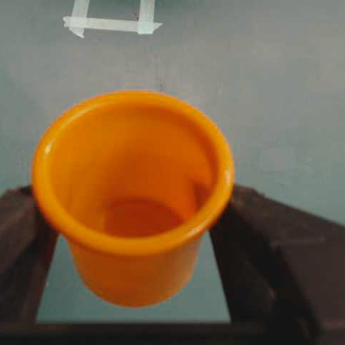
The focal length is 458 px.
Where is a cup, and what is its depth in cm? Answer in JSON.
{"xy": [133, 195], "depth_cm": 16.5}
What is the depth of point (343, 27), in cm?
37.0
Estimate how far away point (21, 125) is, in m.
0.313
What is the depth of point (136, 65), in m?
0.342
